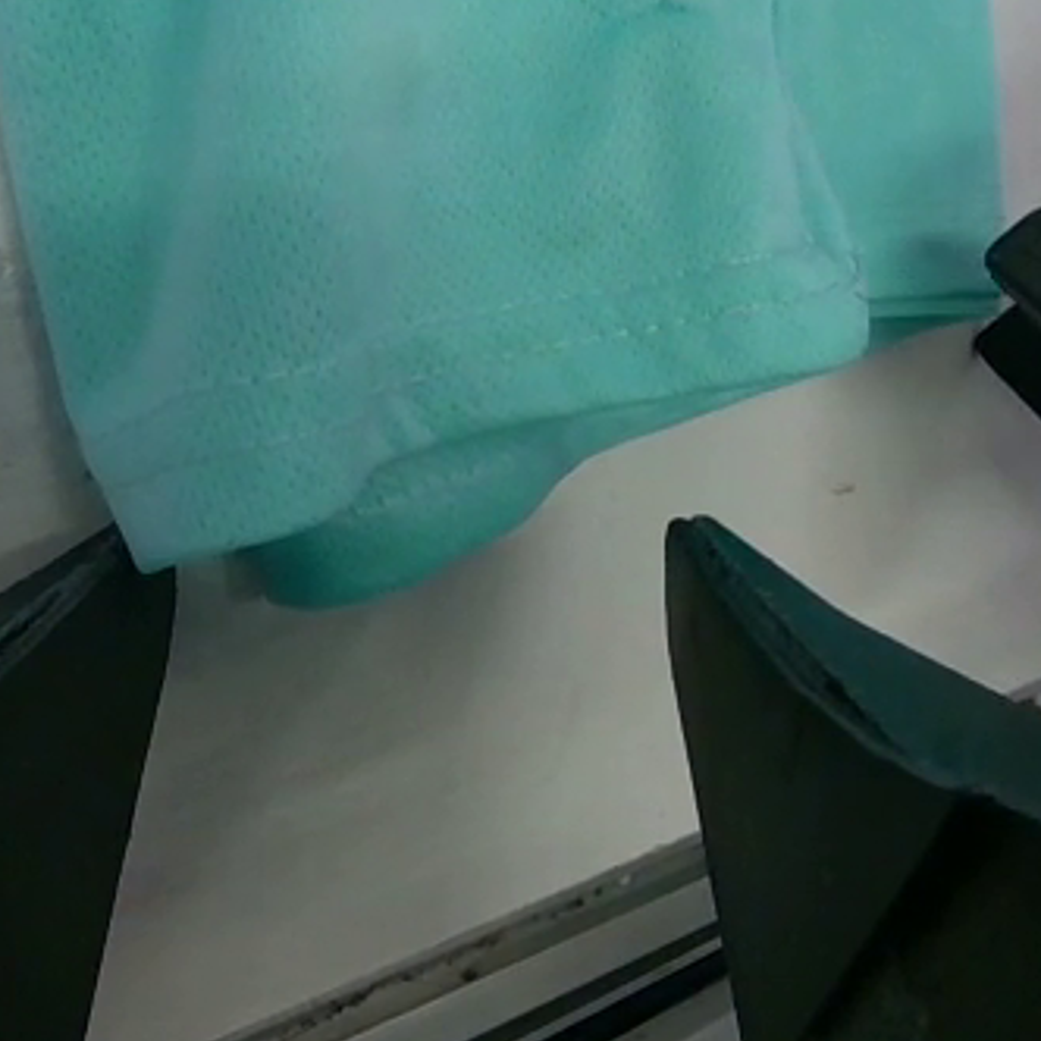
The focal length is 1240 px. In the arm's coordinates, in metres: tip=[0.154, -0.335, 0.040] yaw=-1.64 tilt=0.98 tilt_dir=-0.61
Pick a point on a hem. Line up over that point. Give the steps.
Hem: pixel (468, 365)
Where the gripper would land: (391, 527)
Gap right in the image ≈ 0.007 m
Gap up in the image ≈ 0.021 m
Image right, in the arm's axes = (cos(yaw), sin(yaw)) = (cos(-1.64), sin(-1.64)) = (-0.069, -0.998)
Image up, in the arm's axes = (-sin(yaw), cos(yaw)) = (0.998, -0.069)
Move = gap right × image right + gap up × image up = 0.007 × (-0.069, -0.998) + 0.021 × (0.998, -0.069) = (0.020, -0.008) m
Target = tip + move = (0.154, -0.335) + (0.020, -0.008) = (0.174, -0.343) m
Distance to move = √(0.020² + (-0.008)²) = 0.022 m
Lined up before moving (within 0.02 m)? 0.022 ≥ 0.02, so no
